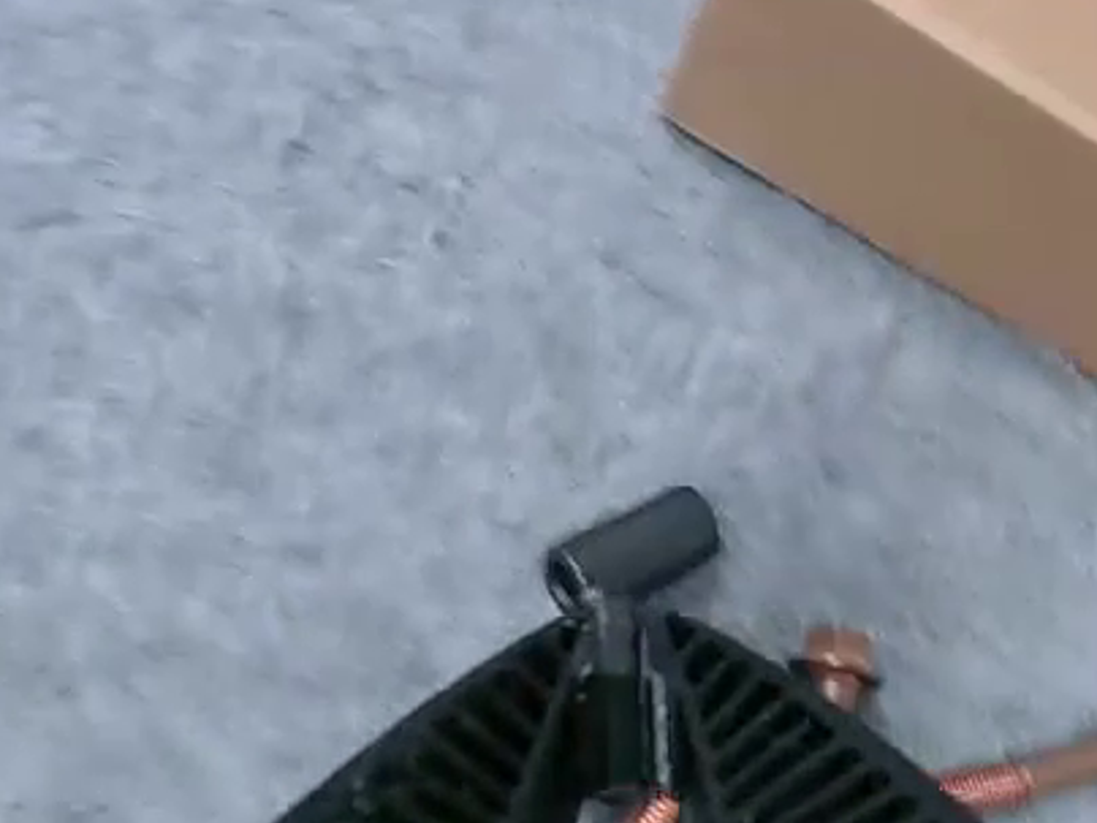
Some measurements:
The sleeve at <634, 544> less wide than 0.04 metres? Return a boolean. true
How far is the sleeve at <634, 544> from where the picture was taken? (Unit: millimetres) Estimated at 248 millimetres.
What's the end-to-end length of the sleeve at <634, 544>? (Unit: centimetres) Approximately 3.8 centimetres.
